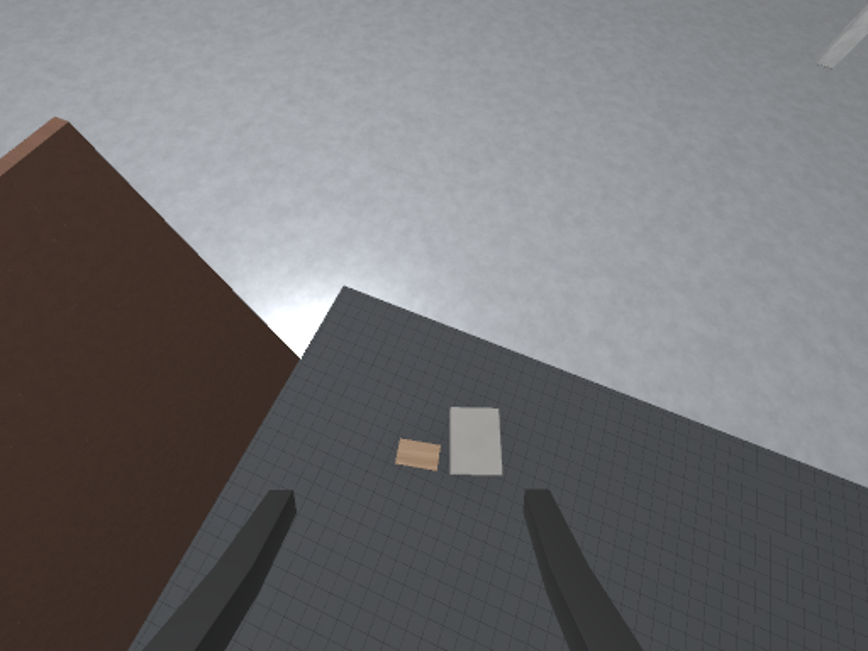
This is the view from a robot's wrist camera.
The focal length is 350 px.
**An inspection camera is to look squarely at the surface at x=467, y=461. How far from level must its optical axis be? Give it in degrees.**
90°

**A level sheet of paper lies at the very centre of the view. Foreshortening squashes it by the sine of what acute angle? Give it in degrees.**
66°

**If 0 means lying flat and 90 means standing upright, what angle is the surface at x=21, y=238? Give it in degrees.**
90°

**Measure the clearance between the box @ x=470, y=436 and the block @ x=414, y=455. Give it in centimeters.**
1.2 centimetres

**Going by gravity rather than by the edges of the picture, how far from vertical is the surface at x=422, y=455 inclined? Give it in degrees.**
90°

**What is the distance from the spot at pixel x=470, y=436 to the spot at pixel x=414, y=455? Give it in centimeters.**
6.4 centimetres

